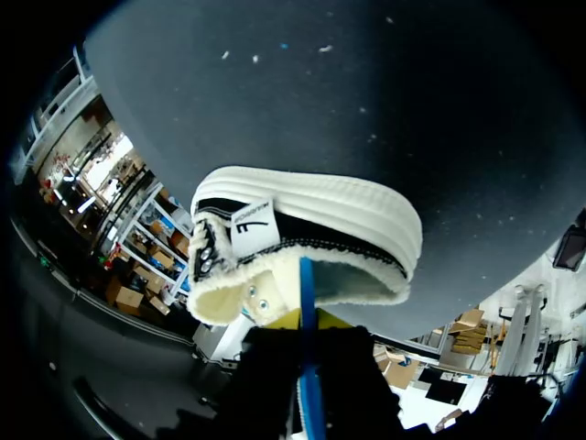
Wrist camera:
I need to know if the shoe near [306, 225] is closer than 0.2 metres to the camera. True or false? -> True
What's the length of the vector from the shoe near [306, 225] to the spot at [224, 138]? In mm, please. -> Best guess: 105 millimetres.
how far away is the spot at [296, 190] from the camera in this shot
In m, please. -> It's about 0.122 metres away.
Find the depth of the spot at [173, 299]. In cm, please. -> That's 234.8 centimetres.
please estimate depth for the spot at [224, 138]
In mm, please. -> Around 136 millimetres.
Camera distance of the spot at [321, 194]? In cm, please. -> Roughly 11.1 centimetres.
